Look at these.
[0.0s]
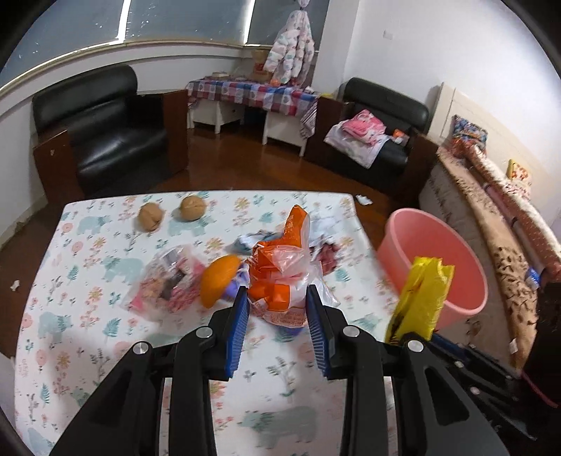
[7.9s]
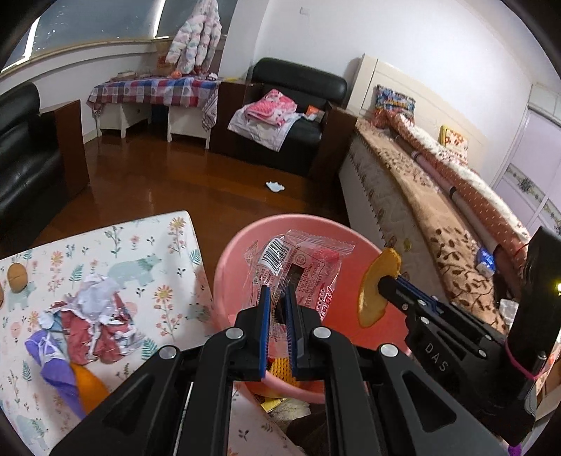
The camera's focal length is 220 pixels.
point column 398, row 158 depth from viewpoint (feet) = 3
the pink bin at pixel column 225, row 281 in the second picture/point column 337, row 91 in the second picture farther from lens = point column 337, row 91 in the second picture
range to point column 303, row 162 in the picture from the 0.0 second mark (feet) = 5
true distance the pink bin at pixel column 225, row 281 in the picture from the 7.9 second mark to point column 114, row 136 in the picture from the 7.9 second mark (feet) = 7
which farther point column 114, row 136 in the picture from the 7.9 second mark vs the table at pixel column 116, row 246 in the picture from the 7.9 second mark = point column 114, row 136 in the picture from the 7.9 second mark
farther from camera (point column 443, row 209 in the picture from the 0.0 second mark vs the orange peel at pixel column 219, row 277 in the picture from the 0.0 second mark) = point column 443, row 209 in the picture from the 0.0 second mark
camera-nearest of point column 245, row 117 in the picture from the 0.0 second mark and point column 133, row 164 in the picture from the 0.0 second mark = point column 133, row 164 in the picture from the 0.0 second mark
